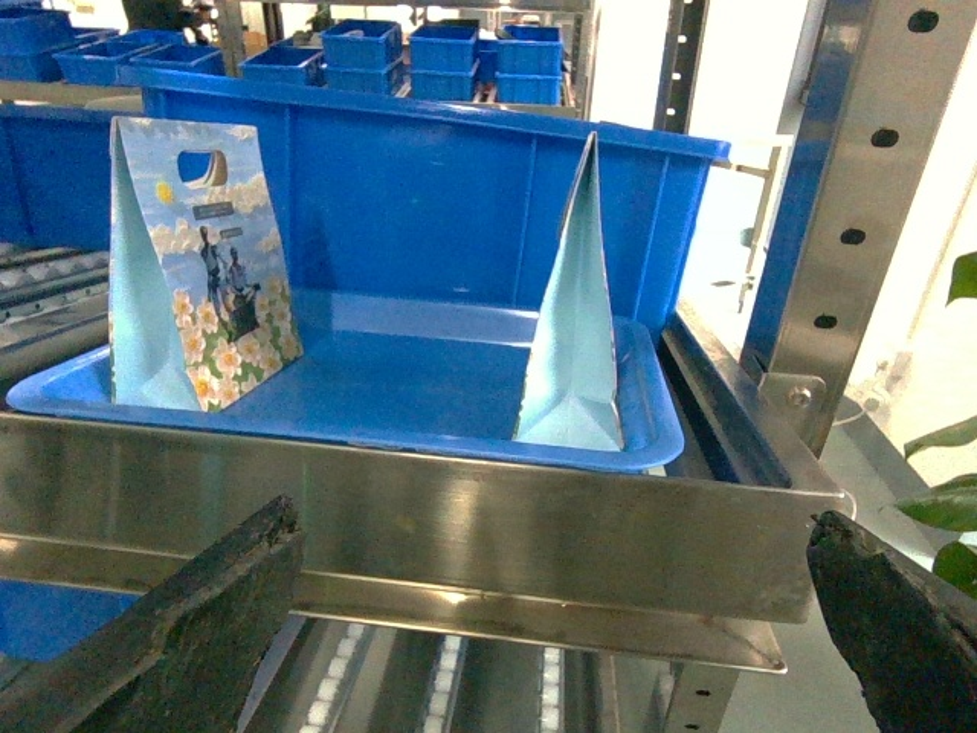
Question: Is the flower gift bag at [202, 324] located at the right of the gripper, in this picture?
Answer: no

Question: how far is the flower gift bag at [202, 324] in front of gripper along the direction its pointing
[mm]
Answer: 228

